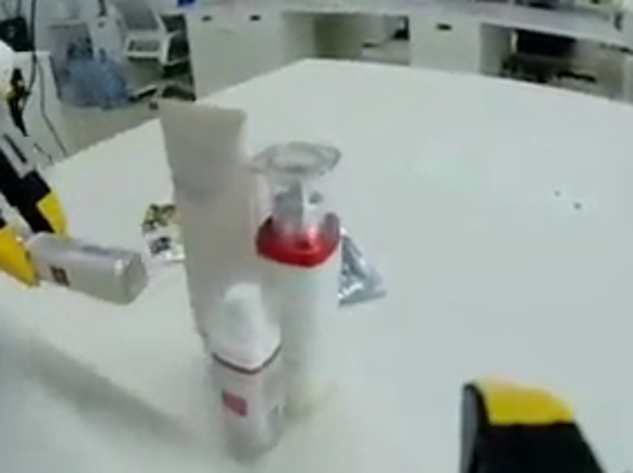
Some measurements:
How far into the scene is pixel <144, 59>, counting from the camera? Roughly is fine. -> 3.2 metres
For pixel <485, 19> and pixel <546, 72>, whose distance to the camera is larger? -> pixel <546, 72>
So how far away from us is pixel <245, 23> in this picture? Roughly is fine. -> 2.6 metres
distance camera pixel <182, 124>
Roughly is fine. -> 0.2 metres
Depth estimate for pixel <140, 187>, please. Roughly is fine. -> 0.6 metres
